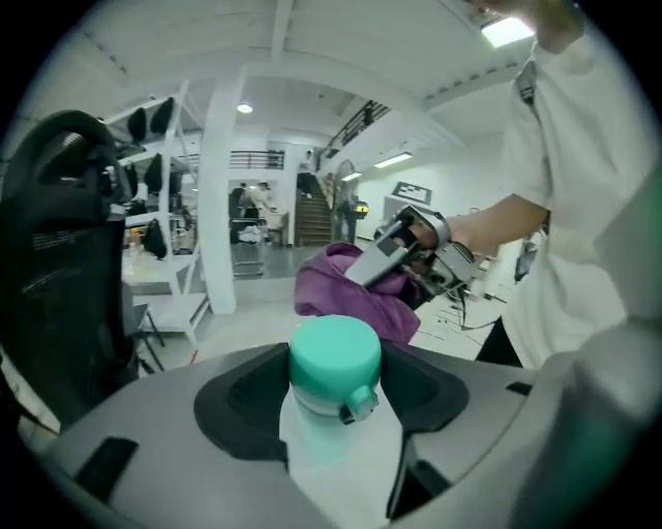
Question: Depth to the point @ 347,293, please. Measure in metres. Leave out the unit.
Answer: 0.130

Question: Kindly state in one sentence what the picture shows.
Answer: The picture shows a wide-angle view of a gripper holding a teal-topped object while a person nearby handles a purple item in a white-walled room.

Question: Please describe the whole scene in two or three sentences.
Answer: A gripper in the foreground holds a white bottle-like object with a teal top. Behind it, a person in a white shirt has a mechanical device on the hand and is holding a purple cloth-like item. The background is a bright interior with white shelving, a black mesh-backed chair, a staircase and a few people.

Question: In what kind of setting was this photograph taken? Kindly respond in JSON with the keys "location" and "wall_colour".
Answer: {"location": "indoors", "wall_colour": "white"}

